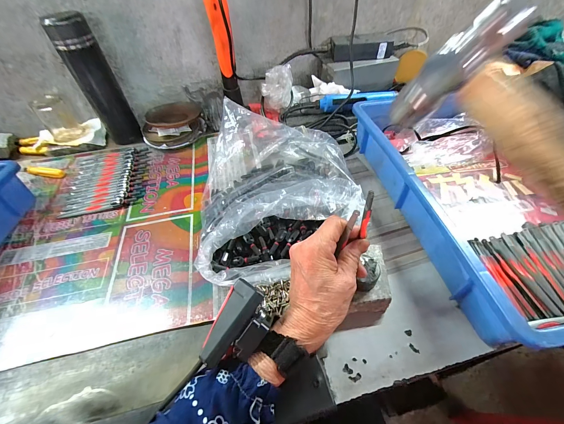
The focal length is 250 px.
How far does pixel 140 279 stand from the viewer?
0.343m

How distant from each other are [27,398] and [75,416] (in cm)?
6.1

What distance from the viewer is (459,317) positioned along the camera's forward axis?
0.975 ft

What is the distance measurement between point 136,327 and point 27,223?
0.964ft

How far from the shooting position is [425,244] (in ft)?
1.130

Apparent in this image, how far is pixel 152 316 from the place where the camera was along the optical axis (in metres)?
0.308

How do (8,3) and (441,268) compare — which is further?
(8,3)

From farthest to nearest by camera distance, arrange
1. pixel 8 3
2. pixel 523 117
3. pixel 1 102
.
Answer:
pixel 1 102, pixel 8 3, pixel 523 117

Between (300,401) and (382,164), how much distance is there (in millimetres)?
354

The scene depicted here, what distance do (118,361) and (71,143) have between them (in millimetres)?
474

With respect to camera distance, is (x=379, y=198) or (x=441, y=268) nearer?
(x=441, y=268)

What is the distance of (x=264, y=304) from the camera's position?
303mm

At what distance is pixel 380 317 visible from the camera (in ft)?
0.988

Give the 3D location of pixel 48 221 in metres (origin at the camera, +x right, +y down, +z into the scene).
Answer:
(-0.384, 0.015, 0.419)

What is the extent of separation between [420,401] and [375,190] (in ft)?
2.308

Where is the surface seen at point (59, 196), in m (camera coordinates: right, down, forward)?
(-0.395, -0.027, 0.452)

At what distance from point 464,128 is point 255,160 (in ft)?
1.384

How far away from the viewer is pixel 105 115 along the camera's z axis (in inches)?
20.40

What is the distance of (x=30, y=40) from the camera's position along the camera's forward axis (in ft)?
1.515

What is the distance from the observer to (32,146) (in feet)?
1.776

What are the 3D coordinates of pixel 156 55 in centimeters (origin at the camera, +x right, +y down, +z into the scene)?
(-25.9, -32.2, 52.4)

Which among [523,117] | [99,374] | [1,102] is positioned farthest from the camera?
[1,102]

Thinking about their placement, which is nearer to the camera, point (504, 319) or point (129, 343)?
point (504, 319)
